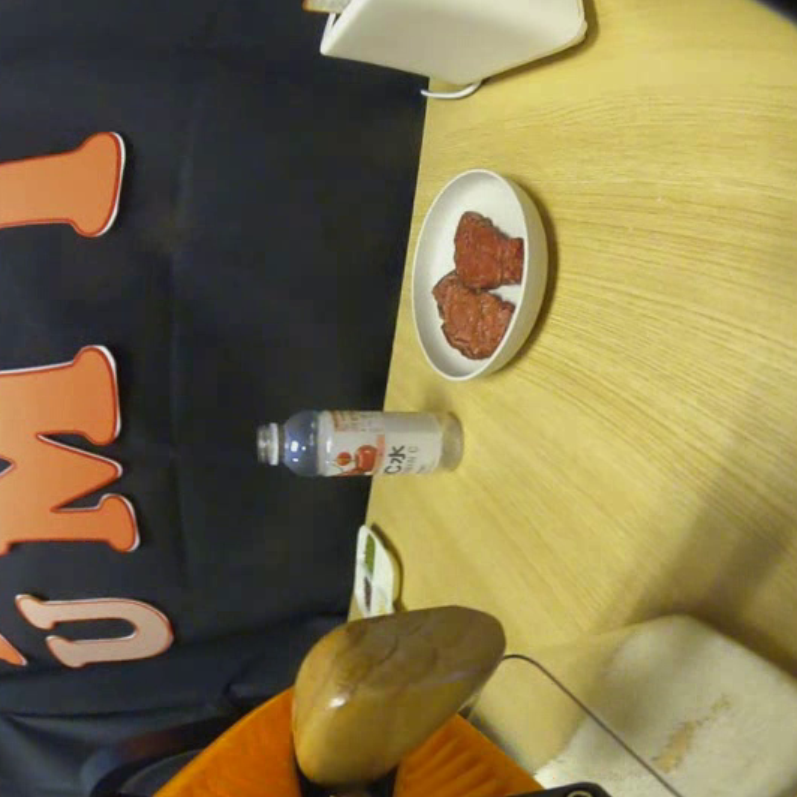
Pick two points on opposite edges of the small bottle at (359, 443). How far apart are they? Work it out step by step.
Real size ≈ 18.9 cm
Edges: (256, 443), (462, 443)
Size in pixels = 462 - 256 = 206 px
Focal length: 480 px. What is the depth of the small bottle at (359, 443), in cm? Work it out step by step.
Depth = focal length * real size / size in pixels = 480 * 18.9 / 206 = 44.0 cm
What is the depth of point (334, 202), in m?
0.523
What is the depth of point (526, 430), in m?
0.361
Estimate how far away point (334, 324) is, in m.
0.624
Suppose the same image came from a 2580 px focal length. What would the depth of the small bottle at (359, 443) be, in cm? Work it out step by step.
Depth = focal length * real size / size in pixels = 2580 * 18.9 / 206 = 236.7 cm
